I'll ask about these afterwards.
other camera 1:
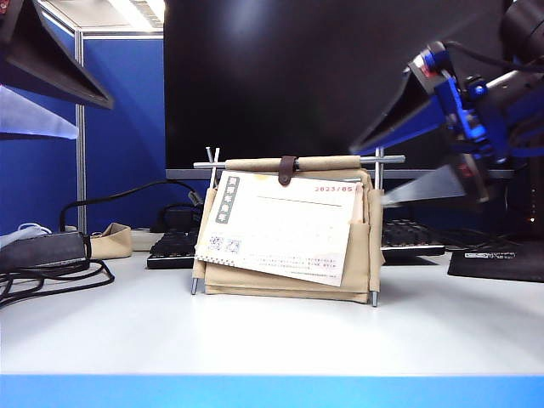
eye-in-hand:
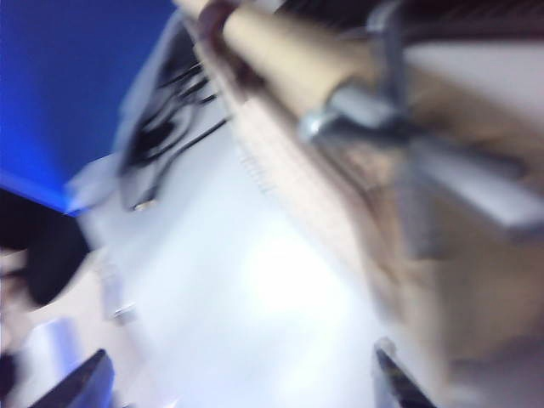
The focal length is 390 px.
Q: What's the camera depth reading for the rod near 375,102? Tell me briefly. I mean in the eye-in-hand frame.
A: Approximately 3.5 in.
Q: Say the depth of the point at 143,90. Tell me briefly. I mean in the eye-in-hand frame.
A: Looks like 19.9 in.
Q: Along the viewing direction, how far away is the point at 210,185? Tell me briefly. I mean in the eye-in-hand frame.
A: Maybe 14.9 in.
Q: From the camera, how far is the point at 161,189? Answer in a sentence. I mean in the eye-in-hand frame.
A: The point at 161,189 sits about 17.3 in away.
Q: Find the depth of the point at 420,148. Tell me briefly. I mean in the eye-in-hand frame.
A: About 3.1 in.
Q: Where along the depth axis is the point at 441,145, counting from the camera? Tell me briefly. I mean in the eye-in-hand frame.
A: 3.0 in.
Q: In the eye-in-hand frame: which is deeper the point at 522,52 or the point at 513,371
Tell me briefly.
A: Farther: the point at 522,52
